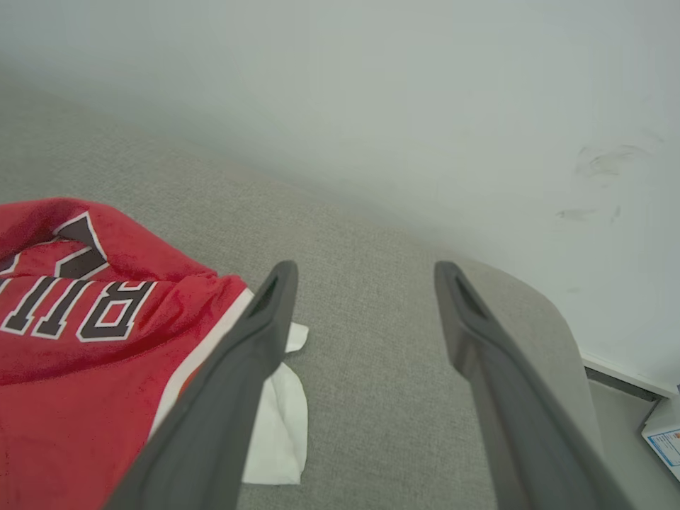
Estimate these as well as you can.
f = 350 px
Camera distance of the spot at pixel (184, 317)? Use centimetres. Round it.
23 cm
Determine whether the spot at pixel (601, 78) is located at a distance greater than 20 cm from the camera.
yes
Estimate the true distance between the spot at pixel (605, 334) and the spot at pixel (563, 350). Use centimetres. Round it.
43 cm
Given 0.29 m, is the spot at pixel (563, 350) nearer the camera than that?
no
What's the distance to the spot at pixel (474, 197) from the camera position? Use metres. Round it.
0.54 m
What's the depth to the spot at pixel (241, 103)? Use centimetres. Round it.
53 cm
